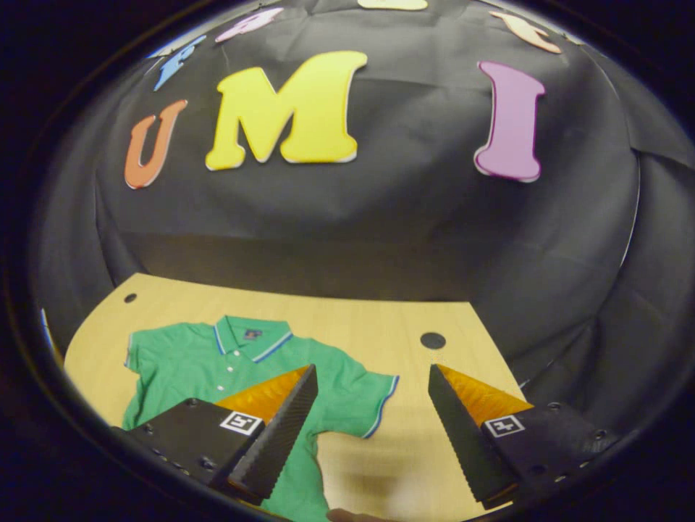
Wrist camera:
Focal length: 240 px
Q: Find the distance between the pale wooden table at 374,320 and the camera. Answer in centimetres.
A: 48.3
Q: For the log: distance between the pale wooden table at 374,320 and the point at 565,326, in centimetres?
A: 54.5
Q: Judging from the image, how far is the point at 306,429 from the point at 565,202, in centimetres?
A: 67.3
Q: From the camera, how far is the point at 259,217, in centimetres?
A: 45.1
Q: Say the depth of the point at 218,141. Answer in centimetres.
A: 39.0
